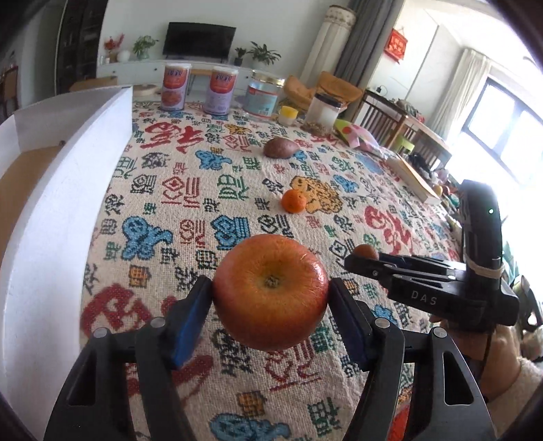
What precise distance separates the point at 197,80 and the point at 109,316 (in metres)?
2.748

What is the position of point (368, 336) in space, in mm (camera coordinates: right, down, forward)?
(36, 43, 64)

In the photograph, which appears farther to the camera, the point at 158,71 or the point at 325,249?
the point at 158,71

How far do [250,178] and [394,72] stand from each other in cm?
283.5

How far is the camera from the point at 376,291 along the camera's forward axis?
0.236 metres

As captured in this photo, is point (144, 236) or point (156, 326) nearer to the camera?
point (156, 326)

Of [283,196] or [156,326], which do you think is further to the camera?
[283,196]

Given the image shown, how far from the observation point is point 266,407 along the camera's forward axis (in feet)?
0.390

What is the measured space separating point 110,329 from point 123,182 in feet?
0.625

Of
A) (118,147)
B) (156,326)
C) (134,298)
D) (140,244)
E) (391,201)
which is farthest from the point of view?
(391,201)

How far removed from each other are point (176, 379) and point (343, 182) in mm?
411

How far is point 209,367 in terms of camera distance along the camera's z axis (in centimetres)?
13.2

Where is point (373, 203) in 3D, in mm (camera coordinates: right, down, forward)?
(196, -34, 376)

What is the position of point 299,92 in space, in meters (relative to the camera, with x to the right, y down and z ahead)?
(0.286, -1.312, 1.881)

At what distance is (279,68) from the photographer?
2.336 metres

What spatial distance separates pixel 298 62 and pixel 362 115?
1.179 meters

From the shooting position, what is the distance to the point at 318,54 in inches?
81.84

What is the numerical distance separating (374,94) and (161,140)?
2.418m

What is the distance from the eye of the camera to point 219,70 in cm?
37.7

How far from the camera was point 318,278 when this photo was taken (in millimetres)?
104

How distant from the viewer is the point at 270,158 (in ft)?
1.236

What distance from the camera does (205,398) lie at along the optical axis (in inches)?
4.42

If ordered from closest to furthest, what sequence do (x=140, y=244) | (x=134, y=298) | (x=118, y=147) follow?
(x=134, y=298), (x=140, y=244), (x=118, y=147)
